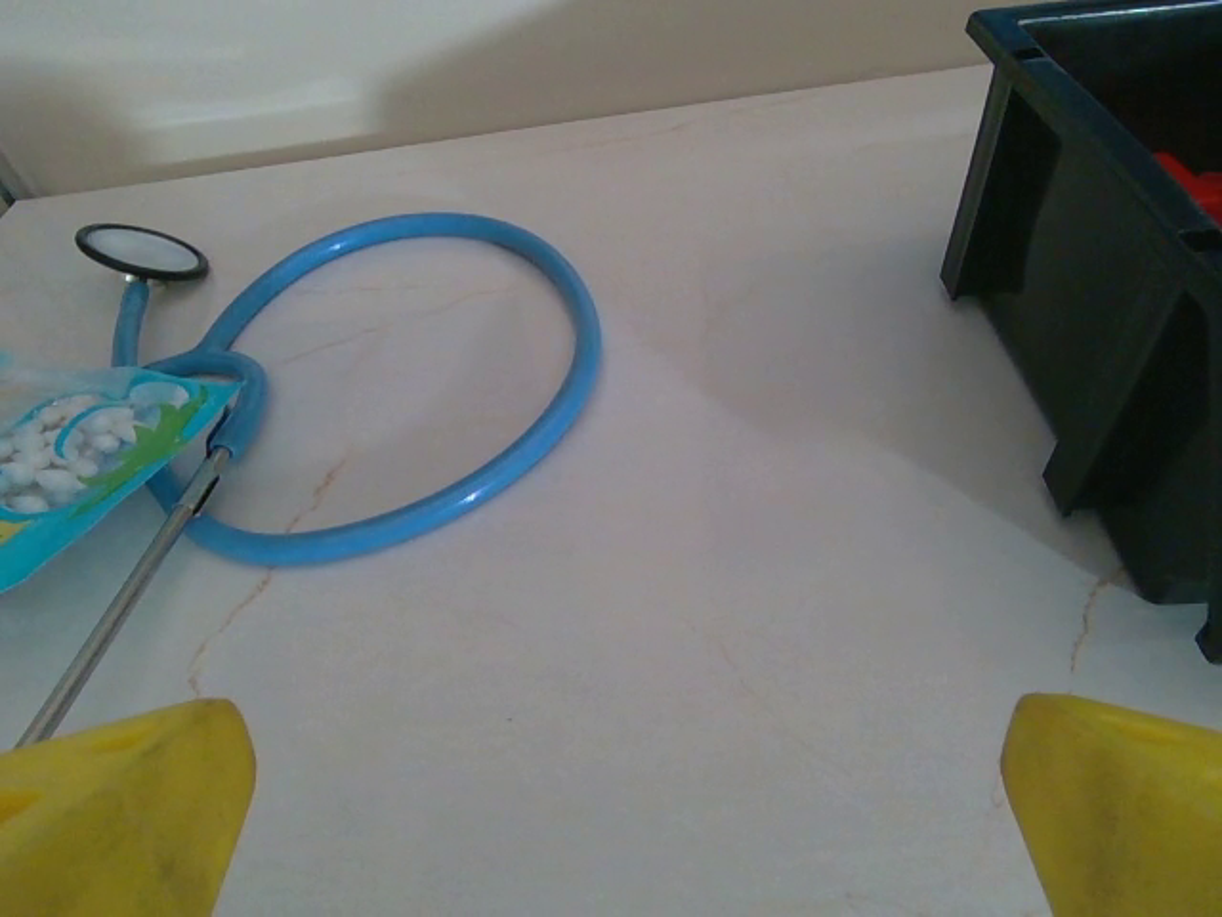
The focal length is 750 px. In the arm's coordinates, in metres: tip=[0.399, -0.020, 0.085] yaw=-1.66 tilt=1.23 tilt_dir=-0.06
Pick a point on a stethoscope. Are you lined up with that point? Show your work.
Stethoscope: pixel (146, 256)
Where the gripper would land if it went straight down: (655, 894)
Offset right in the picture: about -0.196 m
Offset up in the picture: about 0.230 m
Picture right, in the arm's axes = (cos(yaw), sin(yaw)) = (cos(-1.66), sin(-1.66)) = (-0.089, -0.996)
Picture up, in the arm's axes = (-sin(yaw), cos(yaw)) = (0.996, -0.089)
Move = offset right * picture right + offset up * picture up = -0.196 * (-0.089, -0.996) + 0.230 * (0.996, -0.089) = (0.247, 0.175) m
Target = tip + move = (0.399, -0.020) + (0.247, 0.175) = (0.646, 0.155) m
Length of the move = sqrt(0.247^2 + 0.175^2) = 0.303 m
Lined up (within 0.02 m)? 0.303 >= 0.02, so no
